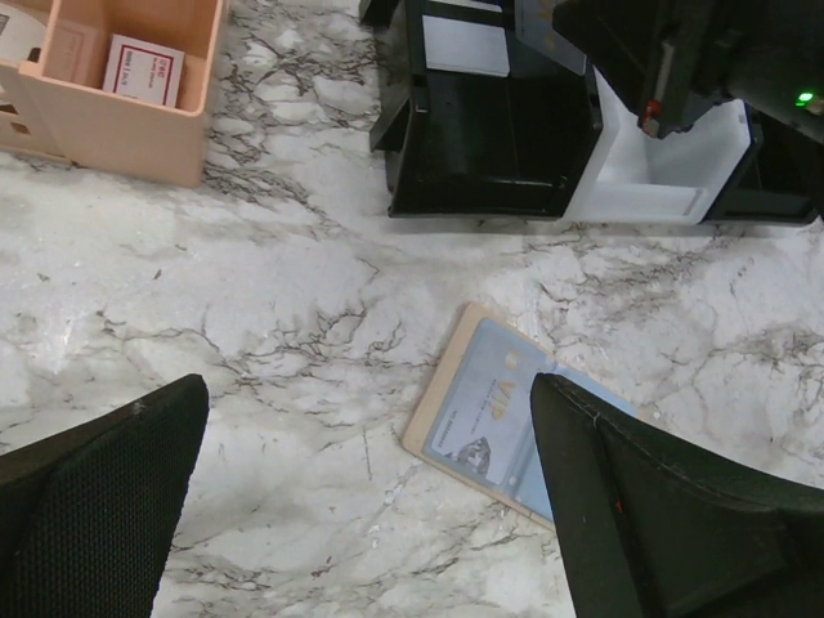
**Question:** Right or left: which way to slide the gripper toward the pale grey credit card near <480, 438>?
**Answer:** Right!

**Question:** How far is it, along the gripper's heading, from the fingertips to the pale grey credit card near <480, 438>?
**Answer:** Looks like 82 mm.

